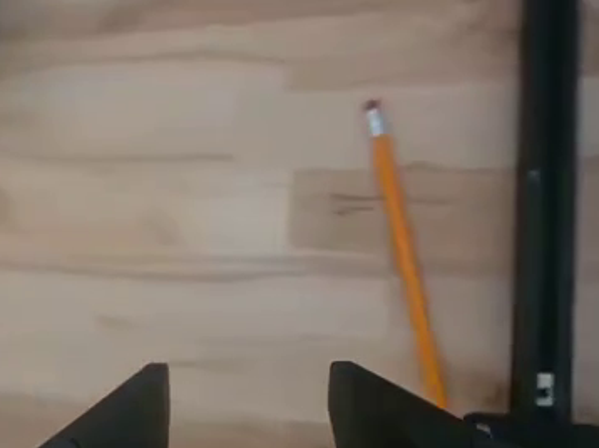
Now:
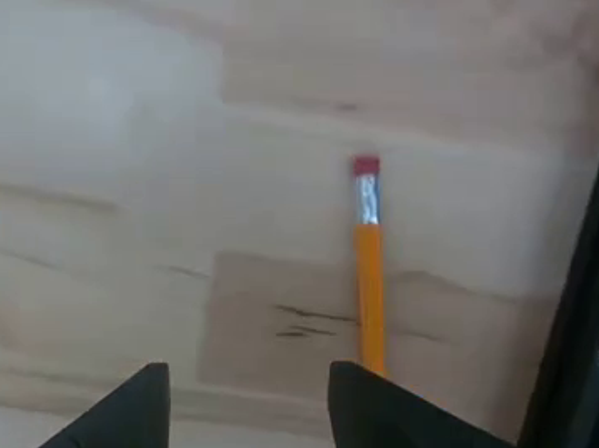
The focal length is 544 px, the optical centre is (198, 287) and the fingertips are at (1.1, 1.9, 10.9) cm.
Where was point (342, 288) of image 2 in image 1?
[372, 180]
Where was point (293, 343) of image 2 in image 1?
[349, 217]
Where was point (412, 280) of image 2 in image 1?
[416, 167]
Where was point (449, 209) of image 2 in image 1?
[429, 122]
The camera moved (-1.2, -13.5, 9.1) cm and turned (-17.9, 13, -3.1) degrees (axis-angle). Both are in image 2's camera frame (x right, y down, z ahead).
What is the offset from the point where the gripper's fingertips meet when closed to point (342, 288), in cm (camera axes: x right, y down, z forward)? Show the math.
Match in image 1: (372, 180)
Lens distortion: small
With the camera's turn undone = (372, 180) rotated by (17.9, -13, 3.1) degrees = (265, 3)
Disparity in y = 3 − 288 = -285 px
Pixels from centre = 3 − 287 = -284 px
Depth = (focal length × move down − pixels from centre × move ahead) ÷ disparity = (544 × (-13.5) − (-284) × 9.1) ÷ (-285) = (-7344 − (-2584.4)) ÷ (-285) = -4759.6 ÷ (-285) = 16.7 cm
Right of the camera = (x − centre x) × depth ÷ focal length = (342 − 198) × 16.7 ÷ 544 = 4.4 cm
Down from the camera = (y − centre y) × depth ÷ focal length = (288 − 287) × 16.7 ÷ 544 = 0.0 cm
Offset = (right, down, depth) − fingertips = (4.4, 0.0, 16.7) − (1.1, 1.9, 10.9) = (3.3, -1.9, 5.8) cm
Between the fingers? no
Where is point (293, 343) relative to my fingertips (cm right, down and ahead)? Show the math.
Match in image 1: (349, 217)
Lens distortion: small
With the camera's turn undone = (349, 217) rotated by (17.9, -13, 3.1) degrees = (237, 42)
Disparity in y = 42 − 343 = -301 px
Pixels from centre = 42 − 287 = -245 px
Depth = (focal length × move down − pixels from centre × move ahead) ÷ disparity = (544 × (-13.5) − (-245) × 9.1) ÷ (-301) = (-7344 − (-2229.5)) ÷ (-301) = -5114.5 ÷ (-301) = 17.0 cm
Right of the camera = (x − centre x) × depth ÷ focal length = (293 − 198) × 17.0 ÷ 544 = 3.0 cm
Down from the camera = (y − centre y) × depth ÷ focal length = (343 − 287) × 17.0 ÷ 544 = 1.8 cm
Offset = (right, down, depth) − fingertips = (3.0, 1.8, 17.0) − (1.1, 1.9, 10.9) = (1.9, -0.1, 6.1) cm
Between the fingers? no
